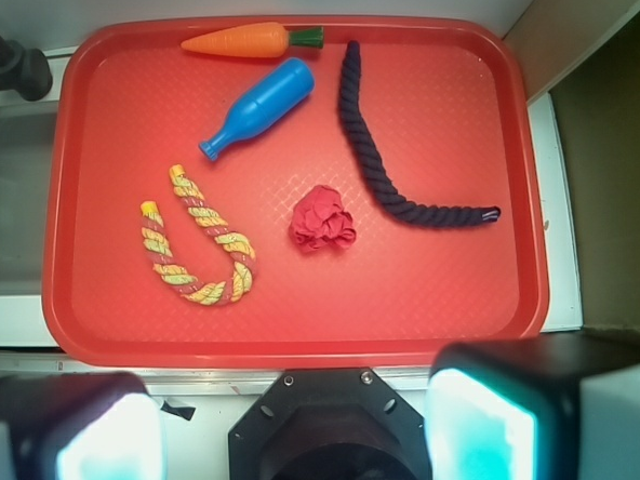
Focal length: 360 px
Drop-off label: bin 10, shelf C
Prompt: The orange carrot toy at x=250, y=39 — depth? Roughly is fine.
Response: 30 cm

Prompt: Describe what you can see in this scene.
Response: A red tray holds a toy carrot, a blue bottle, a dark rope, a yellow and red twisted rope, and a crumpled red item. Black gripper parts with bright glowing areas show along the bottom edge. Pale and grey surfaces surround the tray.

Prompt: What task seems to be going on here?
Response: The gripper seems to be positioned over the tray to pick up or sort the objects on it.

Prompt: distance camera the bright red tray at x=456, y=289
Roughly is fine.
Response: 30 cm

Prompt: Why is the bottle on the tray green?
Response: The bottle is actually blue, not green.

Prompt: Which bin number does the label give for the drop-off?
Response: The label gives bin 10.

